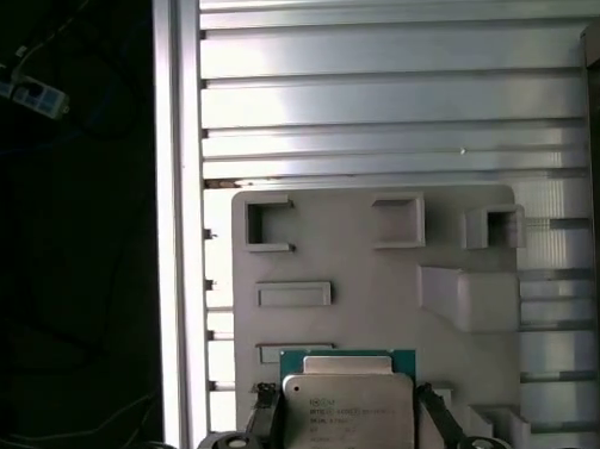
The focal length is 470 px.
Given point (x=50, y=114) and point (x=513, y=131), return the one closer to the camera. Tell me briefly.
Looking at point (x=50, y=114) and point (x=513, y=131), what sits nearer the lens is point (x=513, y=131).
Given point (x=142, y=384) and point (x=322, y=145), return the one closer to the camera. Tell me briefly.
Looking at point (x=142, y=384) and point (x=322, y=145), what sits nearer the lens is point (x=322, y=145).
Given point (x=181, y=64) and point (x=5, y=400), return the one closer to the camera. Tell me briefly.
Looking at point (x=181, y=64) and point (x=5, y=400), what sits nearer the lens is point (x=181, y=64).
